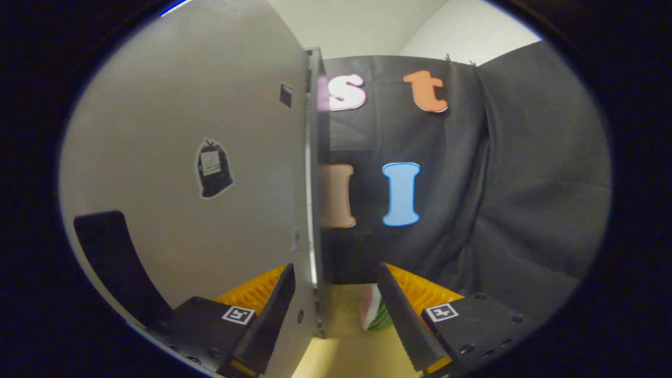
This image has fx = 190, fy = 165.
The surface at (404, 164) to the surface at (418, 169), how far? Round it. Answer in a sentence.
The Euclidean distance from the surface at (404, 164) to the surface at (418, 169) measures 0.07 m.

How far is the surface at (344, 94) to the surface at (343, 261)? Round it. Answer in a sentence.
From the surface at (344, 94) to the surface at (343, 261) it is 0.91 m.

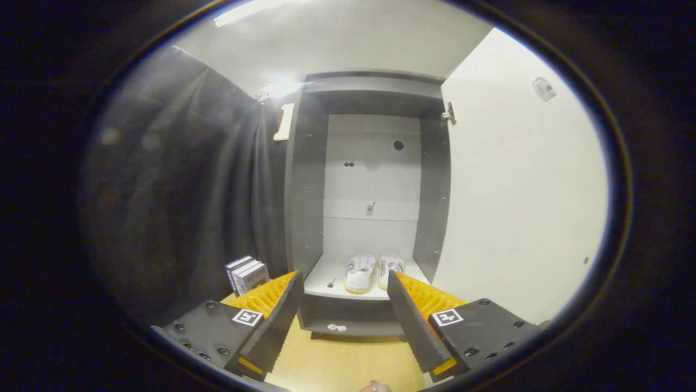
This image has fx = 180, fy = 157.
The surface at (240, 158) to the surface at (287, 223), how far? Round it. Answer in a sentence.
The Euclidean distance from the surface at (240, 158) to the surface at (287, 223) measures 0.72 m.

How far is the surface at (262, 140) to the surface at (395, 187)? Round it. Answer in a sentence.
From the surface at (262, 140) to the surface at (395, 187) it is 0.84 m.

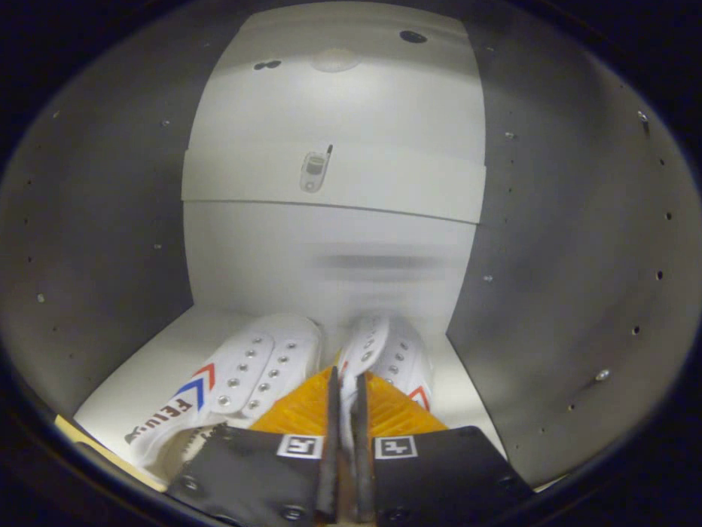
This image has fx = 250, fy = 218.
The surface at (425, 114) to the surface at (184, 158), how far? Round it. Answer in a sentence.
The Euclidean distance from the surface at (425, 114) to the surface at (184, 158) measures 0.30 m.

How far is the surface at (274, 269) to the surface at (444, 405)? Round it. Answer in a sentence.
From the surface at (274, 269) to the surface at (444, 405) it is 0.25 m.

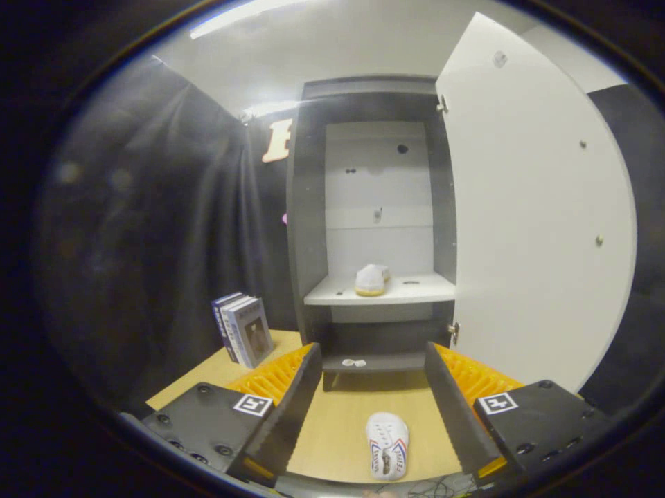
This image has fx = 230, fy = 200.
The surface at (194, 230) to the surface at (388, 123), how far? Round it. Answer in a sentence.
The Euclidean distance from the surface at (194, 230) to the surface at (388, 123) measures 0.84 m.

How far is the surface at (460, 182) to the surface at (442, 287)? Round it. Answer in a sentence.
From the surface at (460, 182) to the surface at (442, 287) it is 0.27 m.

